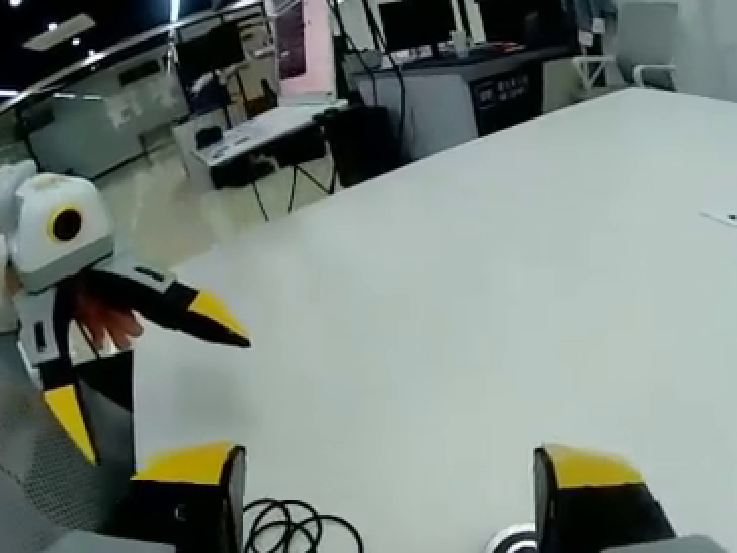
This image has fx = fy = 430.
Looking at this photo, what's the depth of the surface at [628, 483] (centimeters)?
7.8 centimeters.

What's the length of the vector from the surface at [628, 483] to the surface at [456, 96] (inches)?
87.7 inches.

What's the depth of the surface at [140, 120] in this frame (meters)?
4.740 meters.

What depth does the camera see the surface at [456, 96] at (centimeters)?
204.1 centimeters.

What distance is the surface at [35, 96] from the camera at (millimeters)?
3872 millimeters.

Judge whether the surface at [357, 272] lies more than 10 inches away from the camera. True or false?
True.

